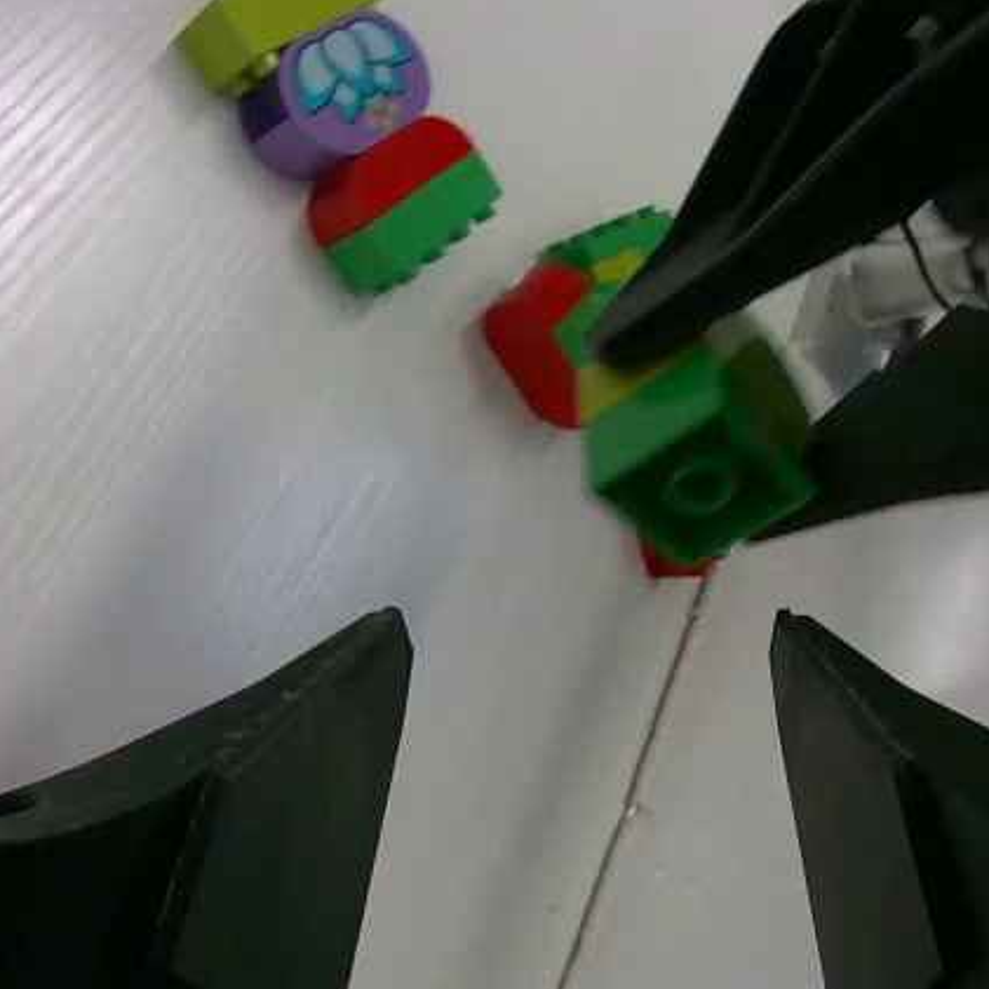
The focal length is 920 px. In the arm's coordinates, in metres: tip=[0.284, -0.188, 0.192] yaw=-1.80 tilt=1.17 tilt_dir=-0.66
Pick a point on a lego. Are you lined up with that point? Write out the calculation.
Lego: at (348, 83)
Where the gripper would land if lowered vertically: (176, 637)
Gap right in the picture ≈ 0.033 m
Gap up in the picture ≈ 0.182 m
Picture right, in the arm's axes = (cos(yaw), sin(yaw)) = (cos(-1.80), sin(-1.80)) = (-0.227, -0.974)
Picture up, in the arm's axes = (-sin(yaw), cos(yaw)) = (0.974, -0.227)
Move = gap right × picture right + gap up × picture up = 0.033 × (-0.227, -0.974) + 0.182 × (0.974, -0.227) = (0.170, -0.073) m
Target = tip + move = (0.284, -0.188) + (0.170, -0.073) = (0.454, -0.261) m
Length of the move = √(0.170² + (-0.073)²) = 0.185 m
Lined up (within 0.02 m)? 0.185 ≥ 0.02, so no
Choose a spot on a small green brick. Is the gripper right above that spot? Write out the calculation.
Small green brick: at (682, 459)
Where the gripper would land if lowered vertically: (176, 637)
Gap right in the picture ≈ 0.022 m
Gap up in the picture ≈ 0.032 m
Picture right, in the arm's axes = (cos(yaw), sin(yaw)) = (cos(-1.80), sin(-1.80)) = (-0.227, -0.974)
Picture up, in the arm's axes = (-sin(yaw), cos(yaw)) = (0.974, -0.227)
Move = gap right × picture right + gap up × picture up = 0.022 × (-0.227, -0.974) + 0.032 × (0.974, -0.227) = (0.026, -0.029) m
Target = tip + move = (0.284, -0.188) + (0.026, -0.029) = (0.310, -0.217) m
Length of the move = √(0.026² + (-0.029)²) = 0.039 m
Lined up (within 0.02 m)? 0.039 ≥ 0.02, so no
